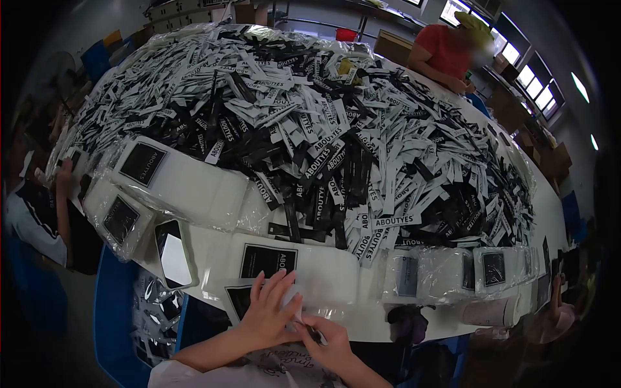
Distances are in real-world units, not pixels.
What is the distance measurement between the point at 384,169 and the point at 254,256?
33.2cm

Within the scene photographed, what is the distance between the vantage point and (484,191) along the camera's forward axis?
0.376 metres

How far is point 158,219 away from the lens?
14.19 inches

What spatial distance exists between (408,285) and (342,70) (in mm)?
639

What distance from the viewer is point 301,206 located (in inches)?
16.34

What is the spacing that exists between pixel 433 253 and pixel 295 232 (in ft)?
0.984

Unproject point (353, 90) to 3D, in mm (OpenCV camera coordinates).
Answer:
(140, -311, 536)

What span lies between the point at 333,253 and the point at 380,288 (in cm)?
14.7

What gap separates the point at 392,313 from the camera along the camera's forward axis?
0.347 m

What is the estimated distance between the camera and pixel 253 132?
401 millimetres

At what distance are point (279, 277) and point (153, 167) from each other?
32.1 centimetres

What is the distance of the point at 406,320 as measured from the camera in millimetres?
323

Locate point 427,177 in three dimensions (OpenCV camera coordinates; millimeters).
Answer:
(280, -37, 399)

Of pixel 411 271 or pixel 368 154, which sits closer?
pixel 411 271

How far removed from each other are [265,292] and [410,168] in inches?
16.29

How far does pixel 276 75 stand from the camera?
1.574 ft

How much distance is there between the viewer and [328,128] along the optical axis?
0.434 metres

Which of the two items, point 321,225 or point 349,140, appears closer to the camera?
point 321,225

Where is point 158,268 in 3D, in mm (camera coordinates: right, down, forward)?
(-326, 166, 322)

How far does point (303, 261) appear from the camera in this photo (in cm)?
34.8
